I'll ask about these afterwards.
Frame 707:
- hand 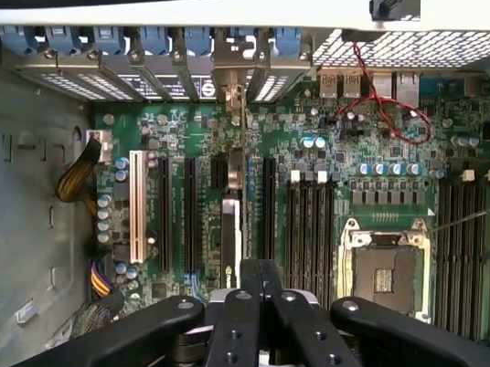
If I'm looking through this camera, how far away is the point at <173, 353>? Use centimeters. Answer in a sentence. The distance between the lens and the point at <173, 353> is 10.0 cm.
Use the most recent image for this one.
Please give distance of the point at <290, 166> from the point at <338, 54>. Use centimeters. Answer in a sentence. Between the point at <290, 166> and the point at <338, 54>, the distance is 9.7 cm.
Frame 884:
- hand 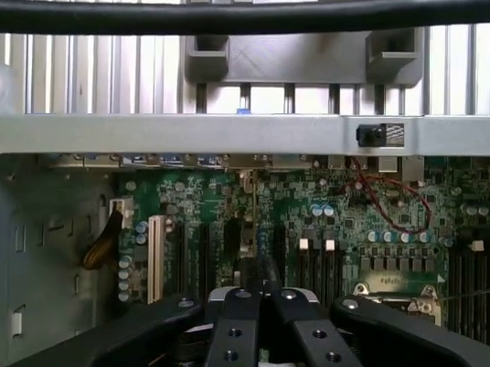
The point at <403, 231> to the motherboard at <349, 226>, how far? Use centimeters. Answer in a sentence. Measured point to point, the point at <403, 231> and the motherboard at <349, 226> are 4.3 cm apart.
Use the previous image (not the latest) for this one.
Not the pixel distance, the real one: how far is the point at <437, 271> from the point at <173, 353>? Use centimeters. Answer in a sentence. The Euclidean distance from the point at <437, 271> to the point at <173, 353> measures 27.1 cm.
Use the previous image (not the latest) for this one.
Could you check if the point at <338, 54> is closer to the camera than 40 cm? yes
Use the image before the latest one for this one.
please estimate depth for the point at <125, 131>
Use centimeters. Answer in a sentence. The estimated depth of the point at <125, 131> from the camera is 27.9 cm.
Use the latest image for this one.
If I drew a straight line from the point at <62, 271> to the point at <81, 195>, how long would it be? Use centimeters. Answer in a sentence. The distance separating the point at <62, 271> and the point at <81, 195> is roughly 5.4 cm.
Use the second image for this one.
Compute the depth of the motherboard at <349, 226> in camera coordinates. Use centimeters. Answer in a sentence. Along the camera's viewing axis, the motherboard at <349, 226> is 30.2 cm out.
